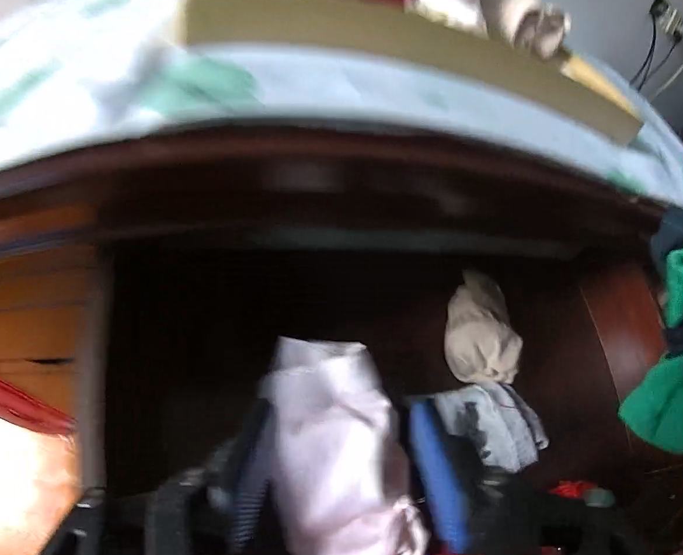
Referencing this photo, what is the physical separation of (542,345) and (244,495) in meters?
0.199

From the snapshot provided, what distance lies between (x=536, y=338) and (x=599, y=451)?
0.090 metres

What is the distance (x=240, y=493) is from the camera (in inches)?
2.74

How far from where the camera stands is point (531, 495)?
6.1 cm

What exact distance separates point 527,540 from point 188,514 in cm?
6.7

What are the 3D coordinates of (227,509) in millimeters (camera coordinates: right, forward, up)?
(-24, 60, -47)

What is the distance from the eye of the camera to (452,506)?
64 millimetres

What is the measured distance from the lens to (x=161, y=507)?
0.053 meters

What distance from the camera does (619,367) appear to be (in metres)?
0.208

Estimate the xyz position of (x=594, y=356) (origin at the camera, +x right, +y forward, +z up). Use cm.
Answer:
(18.7, 21.0, -5.2)

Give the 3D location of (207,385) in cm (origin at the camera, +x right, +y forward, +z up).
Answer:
(-6.3, 15.2, -4.9)

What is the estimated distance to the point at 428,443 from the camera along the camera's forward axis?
0.085 m

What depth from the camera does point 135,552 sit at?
0.170ft

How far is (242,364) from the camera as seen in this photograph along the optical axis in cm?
16.3

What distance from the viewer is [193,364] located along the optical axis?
0.505 ft
